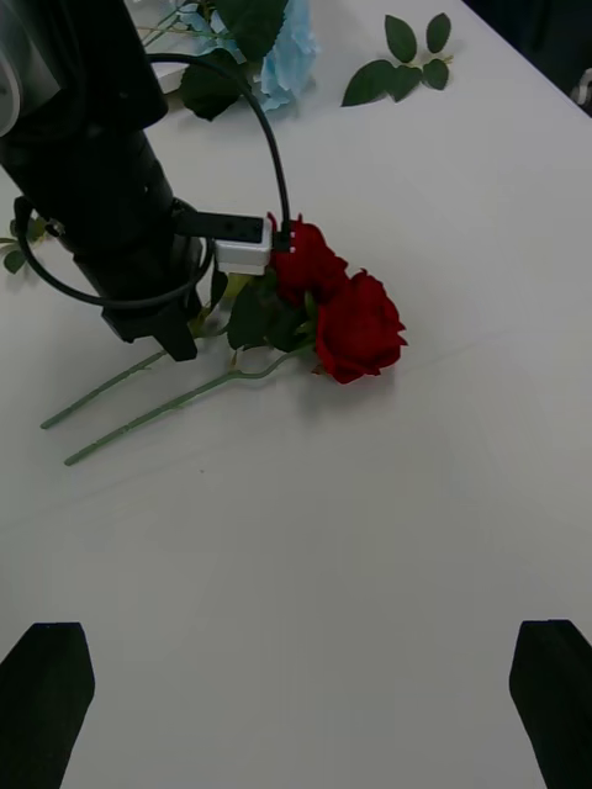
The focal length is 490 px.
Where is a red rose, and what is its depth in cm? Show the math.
Position in the image: (360, 329)
Edge pixels: (335, 296), (379, 370)
Span in pixels = √((379 − 335)² + (370 − 296)²) = 86 px
Actual span ≈ 6.8 cm
Distance = focal length × actual span ÷ span in pixels = 490 × 6.8 ÷ 86 = 38.7 cm
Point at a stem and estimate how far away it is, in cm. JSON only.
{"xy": [179, 401], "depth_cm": 42.9}
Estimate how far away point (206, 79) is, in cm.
57.6
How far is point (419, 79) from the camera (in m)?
0.563
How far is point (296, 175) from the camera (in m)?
0.534
